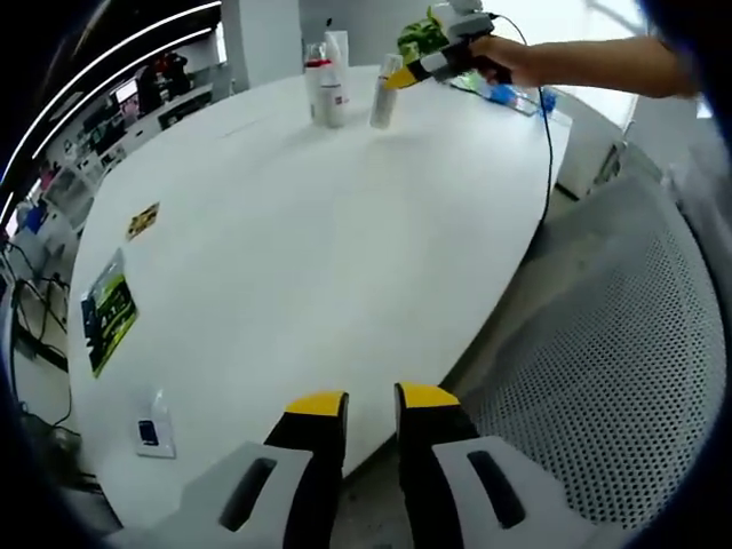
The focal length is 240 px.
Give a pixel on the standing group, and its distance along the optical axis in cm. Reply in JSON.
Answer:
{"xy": [325, 81], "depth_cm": 29.3}

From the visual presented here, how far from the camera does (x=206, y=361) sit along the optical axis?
0.145 m

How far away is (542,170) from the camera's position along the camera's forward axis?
32.7cm

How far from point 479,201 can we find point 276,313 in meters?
0.243

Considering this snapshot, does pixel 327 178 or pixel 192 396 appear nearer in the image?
pixel 192 396

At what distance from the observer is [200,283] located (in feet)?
0.604

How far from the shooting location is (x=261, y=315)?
170 millimetres

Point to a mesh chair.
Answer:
[623,366]

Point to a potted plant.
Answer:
(424, 26)

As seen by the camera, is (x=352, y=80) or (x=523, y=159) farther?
(x=352, y=80)

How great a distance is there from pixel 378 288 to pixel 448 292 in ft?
0.184

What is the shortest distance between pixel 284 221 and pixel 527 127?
2.319 ft

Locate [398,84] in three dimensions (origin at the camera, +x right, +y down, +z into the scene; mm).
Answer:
(37, -246, 241)

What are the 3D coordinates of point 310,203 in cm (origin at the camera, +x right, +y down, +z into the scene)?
(-6.3, -7.5, 24.3)

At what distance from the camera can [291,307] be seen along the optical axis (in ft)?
0.573

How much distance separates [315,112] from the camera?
13.83 inches

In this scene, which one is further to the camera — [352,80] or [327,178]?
[352,80]

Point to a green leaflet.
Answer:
(102, 323)

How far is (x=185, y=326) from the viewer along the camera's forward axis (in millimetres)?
159

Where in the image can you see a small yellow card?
(144, 220)

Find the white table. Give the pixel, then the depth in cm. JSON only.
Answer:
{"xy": [296, 252], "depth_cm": 20.5}

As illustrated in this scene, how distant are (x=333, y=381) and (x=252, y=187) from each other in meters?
0.249

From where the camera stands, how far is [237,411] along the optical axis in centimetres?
12.7
